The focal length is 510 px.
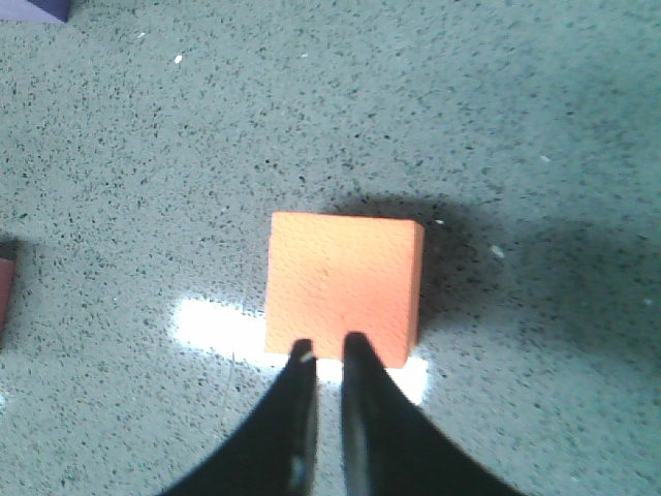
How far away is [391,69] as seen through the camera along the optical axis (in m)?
0.26

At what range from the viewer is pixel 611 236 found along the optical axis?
235mm

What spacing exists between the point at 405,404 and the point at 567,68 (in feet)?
0.71

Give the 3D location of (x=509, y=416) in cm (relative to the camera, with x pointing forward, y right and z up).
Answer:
(24.2, 8.6, -8.5)

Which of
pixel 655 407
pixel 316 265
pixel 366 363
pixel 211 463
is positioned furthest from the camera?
pixel 655 407

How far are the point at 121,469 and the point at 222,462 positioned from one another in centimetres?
26.6

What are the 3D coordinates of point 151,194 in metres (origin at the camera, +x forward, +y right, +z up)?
(0.294, -0.101, 0.024)

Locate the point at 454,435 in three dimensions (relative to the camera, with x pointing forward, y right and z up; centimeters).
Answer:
(24.8, 6.2, -9.7)

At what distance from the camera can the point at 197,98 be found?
28.9 centimetres

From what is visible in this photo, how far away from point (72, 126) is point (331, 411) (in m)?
0.22

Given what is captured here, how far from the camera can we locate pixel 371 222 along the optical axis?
0.655 feet

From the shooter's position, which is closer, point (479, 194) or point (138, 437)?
point (479, 194)

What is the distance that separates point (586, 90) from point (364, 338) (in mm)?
193

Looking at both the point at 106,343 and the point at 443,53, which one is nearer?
the point at 443,53

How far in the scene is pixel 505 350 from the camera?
244 mm

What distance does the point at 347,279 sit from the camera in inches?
7.94

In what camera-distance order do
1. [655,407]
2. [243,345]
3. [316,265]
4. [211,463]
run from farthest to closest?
[243,345], [655,407], [316,265], [211,463]

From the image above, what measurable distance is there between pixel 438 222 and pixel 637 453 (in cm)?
13.5

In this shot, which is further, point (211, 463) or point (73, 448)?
point (73, 448)

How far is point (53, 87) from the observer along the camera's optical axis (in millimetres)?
312

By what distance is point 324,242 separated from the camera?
204mm

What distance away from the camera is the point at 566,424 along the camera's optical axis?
0.24m

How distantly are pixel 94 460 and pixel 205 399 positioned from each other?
0.259 ft
